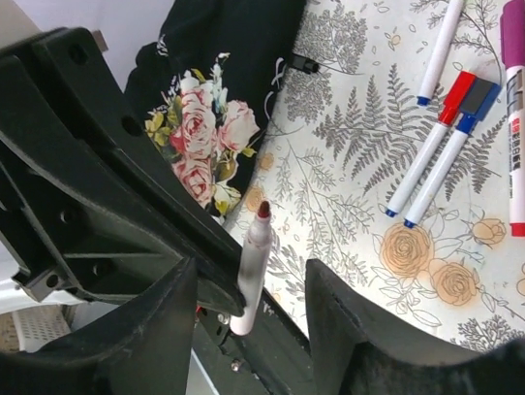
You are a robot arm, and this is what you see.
Shove the black floral cloth pouch away from the red pen cap at pixel x=462, y=84: does it go left or right in this picture?
Answer:
Left
Suppose the black floral cloth pouch leans over sideways onto the red pen cap at pixel x=462, y=84. Which side of the black floral cloth pouch should be propped, right or left, camera's view?
Answer:
Right
To centre the magenta cap at pixel x=513, y=16 by extending the frame, which side should I extend, left or right?
Answer:
Right
If this photo were rotated 90 degrees counterclockwise, would the magenta cap at pixel x=513, y=16 end up nearer the bottom or top?
Answer:
Top
If you convert top-origin pixel y to y-up coordinates using y' = height - y, which has the smaller y', the magenta cap at pixel x=513, y=16 or the red pen cap at pixel x=462, y=84?
Answer:
The red pen cap
